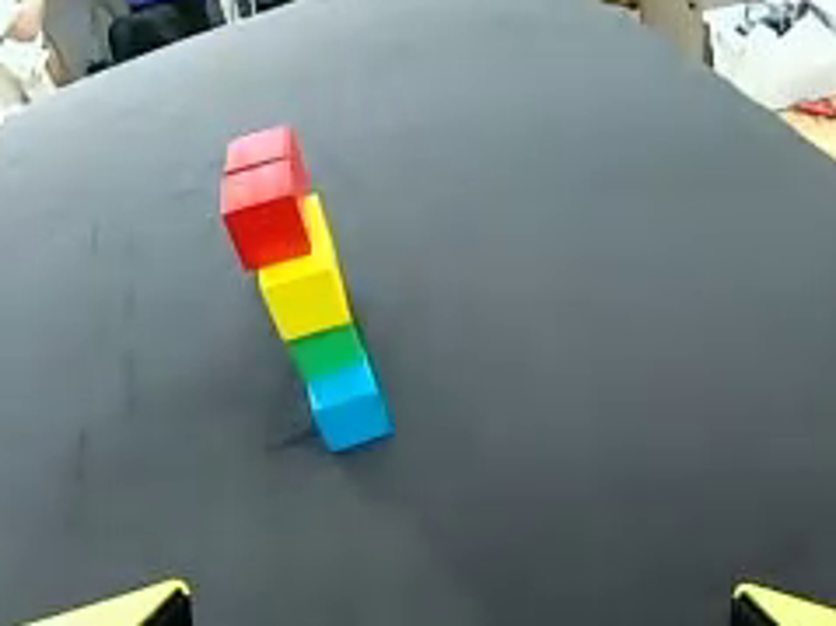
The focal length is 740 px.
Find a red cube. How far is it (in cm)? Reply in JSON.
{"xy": [264, 197], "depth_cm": 28.1}
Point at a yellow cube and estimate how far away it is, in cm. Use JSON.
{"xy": [302, 292], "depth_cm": 29.4}
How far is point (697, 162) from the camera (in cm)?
46.5
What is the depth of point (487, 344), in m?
0.374
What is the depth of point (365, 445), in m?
0.337
